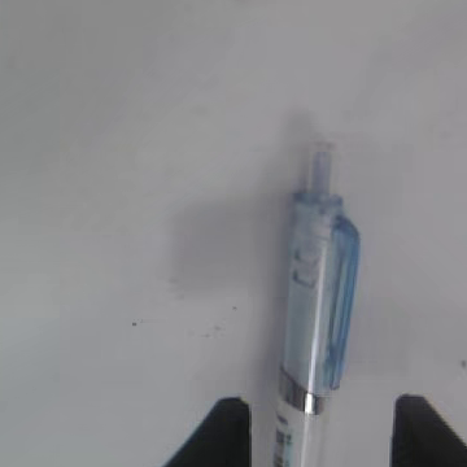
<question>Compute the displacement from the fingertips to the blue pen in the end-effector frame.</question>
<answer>I can touch the blue pen with my fingertips by moving 0.2 cm to the left, 0.1 cm up and 2.9 cm forward.</answer>
